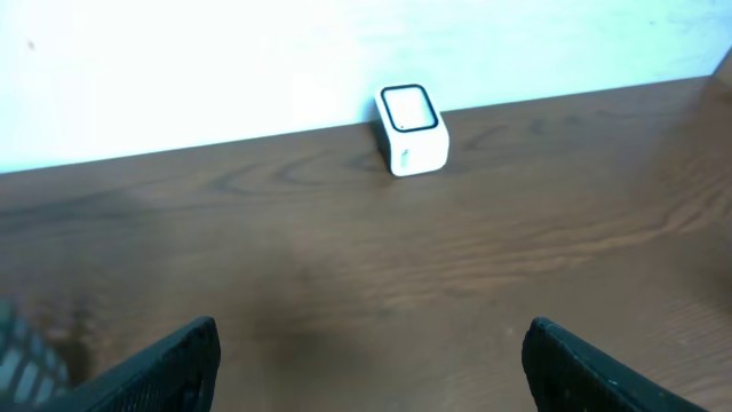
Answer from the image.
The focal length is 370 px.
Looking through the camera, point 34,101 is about 0.471 m away.
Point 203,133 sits 0.570 m from the camera.
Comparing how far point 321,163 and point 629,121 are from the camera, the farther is point 629,121.
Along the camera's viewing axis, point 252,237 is 0.461 m out.
